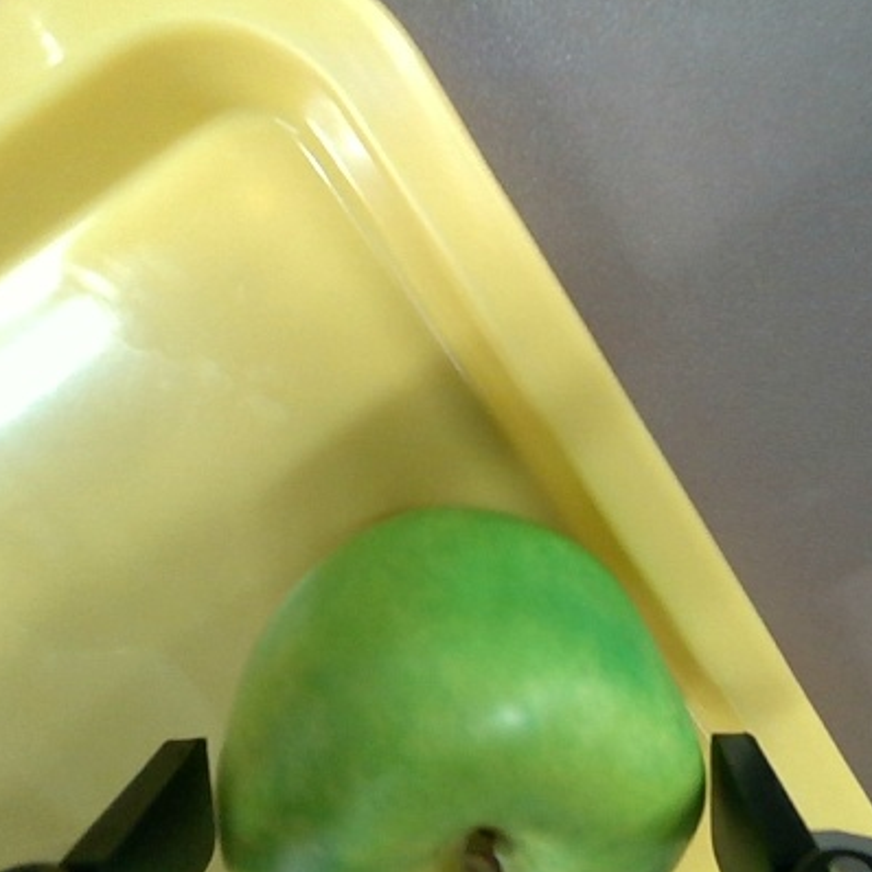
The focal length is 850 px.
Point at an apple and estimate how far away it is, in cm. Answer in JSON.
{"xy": [463, 737], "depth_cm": 11.9}
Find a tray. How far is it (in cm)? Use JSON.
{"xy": [535, 430], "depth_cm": 15.1}
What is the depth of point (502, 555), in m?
0.139
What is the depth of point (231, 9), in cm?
11.9
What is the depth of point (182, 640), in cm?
18.4
